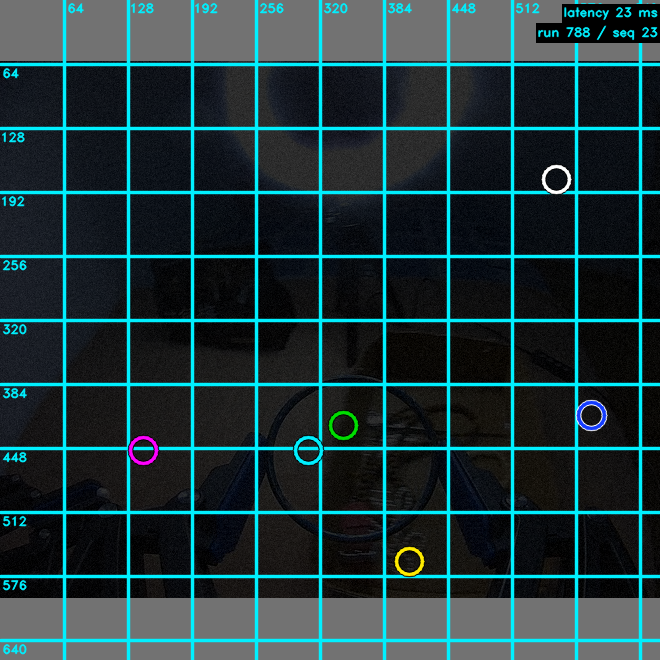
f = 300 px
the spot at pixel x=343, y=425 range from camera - 23.9 cm
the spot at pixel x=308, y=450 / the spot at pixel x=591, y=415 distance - 35.1 cm
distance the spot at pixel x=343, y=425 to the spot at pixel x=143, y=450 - 26.0 cm
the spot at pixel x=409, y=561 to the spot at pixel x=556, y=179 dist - 181.1 cm
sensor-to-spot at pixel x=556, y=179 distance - 112.8 cm
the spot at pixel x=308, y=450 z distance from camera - 28.7 cm
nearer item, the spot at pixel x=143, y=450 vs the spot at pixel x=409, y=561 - the spot at pixel x=409, y=561
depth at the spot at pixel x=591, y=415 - 25.6 cm
